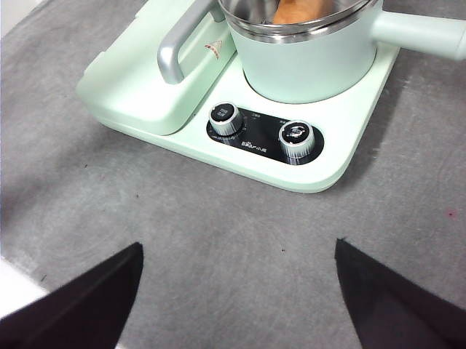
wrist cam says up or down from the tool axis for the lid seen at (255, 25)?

up

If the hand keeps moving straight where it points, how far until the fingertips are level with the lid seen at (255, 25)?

8.6 inches

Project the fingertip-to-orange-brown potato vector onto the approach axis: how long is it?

9.7 inches

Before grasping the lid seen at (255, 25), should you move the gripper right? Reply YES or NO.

YES

